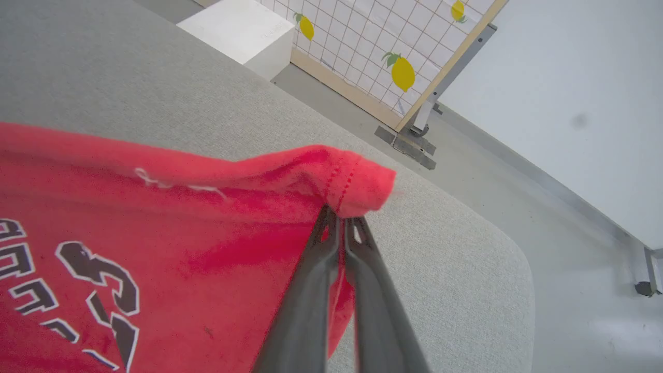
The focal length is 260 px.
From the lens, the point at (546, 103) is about 80cm away.
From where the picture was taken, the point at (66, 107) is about 28cm away.
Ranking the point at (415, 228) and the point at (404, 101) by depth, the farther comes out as the point at (404, 101).
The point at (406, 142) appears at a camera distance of 95cm.
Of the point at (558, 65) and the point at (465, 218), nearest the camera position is the point at (465, 218).
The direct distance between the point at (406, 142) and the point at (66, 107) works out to 89cm.
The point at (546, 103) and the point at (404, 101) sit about 45cm from each other.
